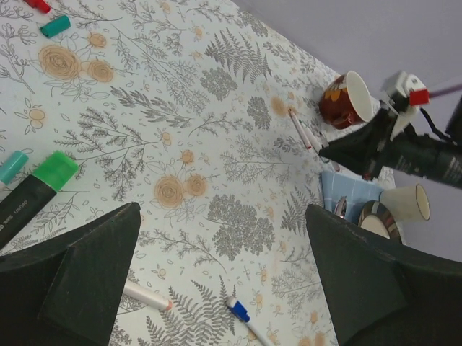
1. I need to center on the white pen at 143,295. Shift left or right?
left
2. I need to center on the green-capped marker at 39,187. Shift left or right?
left
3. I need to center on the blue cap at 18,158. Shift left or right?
left
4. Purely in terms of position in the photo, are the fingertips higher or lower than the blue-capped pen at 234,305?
higher
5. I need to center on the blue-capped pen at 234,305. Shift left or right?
right
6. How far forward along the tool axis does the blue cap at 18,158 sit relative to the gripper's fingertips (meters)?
0.087 m
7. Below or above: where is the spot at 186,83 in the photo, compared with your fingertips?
above
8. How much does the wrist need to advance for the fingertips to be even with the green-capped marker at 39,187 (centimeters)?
6.6 cm
